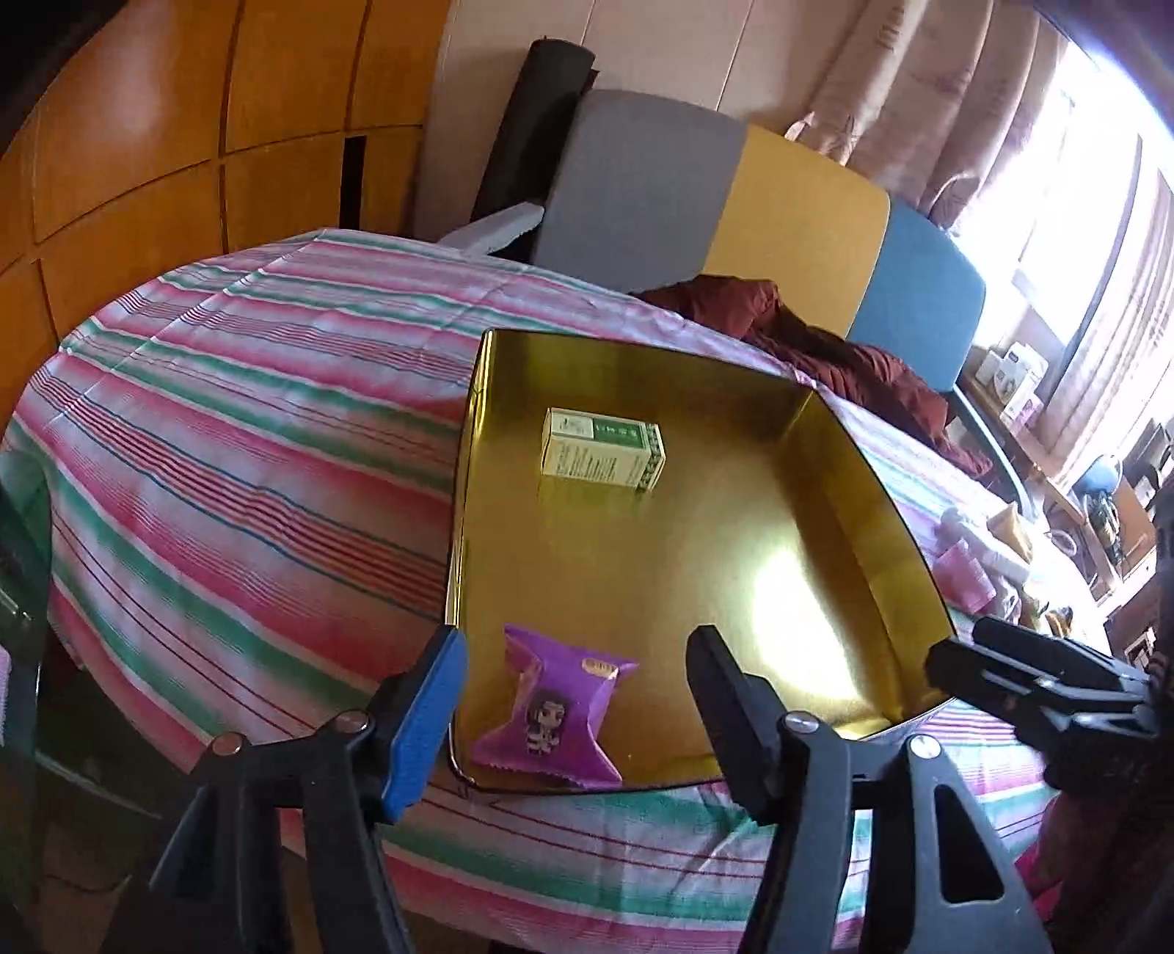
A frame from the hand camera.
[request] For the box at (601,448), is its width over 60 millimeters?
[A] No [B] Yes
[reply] [A] No
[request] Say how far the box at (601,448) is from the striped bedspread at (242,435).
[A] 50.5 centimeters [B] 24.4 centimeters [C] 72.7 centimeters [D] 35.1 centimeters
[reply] [B] 24.4 centimeters
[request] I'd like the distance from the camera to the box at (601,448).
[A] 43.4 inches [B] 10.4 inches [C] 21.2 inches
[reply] [B] 10.4 inches
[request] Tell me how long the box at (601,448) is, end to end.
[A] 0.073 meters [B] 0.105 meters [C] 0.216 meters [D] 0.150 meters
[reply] [A] 0.073 meters
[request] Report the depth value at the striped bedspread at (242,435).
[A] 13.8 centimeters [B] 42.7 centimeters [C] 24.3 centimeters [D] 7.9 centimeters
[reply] [C] 24.3 centimeters
